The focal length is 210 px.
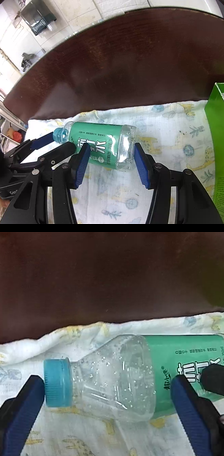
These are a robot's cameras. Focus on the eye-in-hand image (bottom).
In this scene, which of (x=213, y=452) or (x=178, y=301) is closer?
(x=213, y=452)

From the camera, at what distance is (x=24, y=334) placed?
0.170m

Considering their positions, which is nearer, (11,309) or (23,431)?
(23,431)

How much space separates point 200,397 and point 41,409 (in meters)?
0.126

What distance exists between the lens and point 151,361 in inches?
5.16

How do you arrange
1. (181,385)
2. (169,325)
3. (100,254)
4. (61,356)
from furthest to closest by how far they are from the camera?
(169,325) → (61,356) → (100,254) → (181,385)

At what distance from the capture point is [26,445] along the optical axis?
0.465ft

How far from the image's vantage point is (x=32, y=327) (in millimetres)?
166

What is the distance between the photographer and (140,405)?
0.417 feet

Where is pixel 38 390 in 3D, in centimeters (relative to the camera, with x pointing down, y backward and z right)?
(2.7, -10.9, -4.1)

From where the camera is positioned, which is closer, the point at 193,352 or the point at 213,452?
the point at 213,452

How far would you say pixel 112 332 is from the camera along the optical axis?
7.97 inches

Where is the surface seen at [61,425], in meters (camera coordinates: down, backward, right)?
(0.069, -0.159, -0.041)

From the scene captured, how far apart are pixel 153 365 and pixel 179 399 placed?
0.031m

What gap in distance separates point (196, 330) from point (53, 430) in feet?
0.683

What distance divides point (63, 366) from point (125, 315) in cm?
9.5

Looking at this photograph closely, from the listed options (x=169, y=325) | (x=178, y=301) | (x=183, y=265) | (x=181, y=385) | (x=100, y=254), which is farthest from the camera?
(x=169, y=325)

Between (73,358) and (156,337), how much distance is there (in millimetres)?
83

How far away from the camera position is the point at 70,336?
18.4 cm

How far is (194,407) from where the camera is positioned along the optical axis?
88mm

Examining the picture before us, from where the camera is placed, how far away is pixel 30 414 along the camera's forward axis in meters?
0.095

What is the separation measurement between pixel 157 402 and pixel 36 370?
0.108m

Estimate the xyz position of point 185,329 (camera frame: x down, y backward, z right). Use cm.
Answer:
(-1.7, -24.6, 9.2)
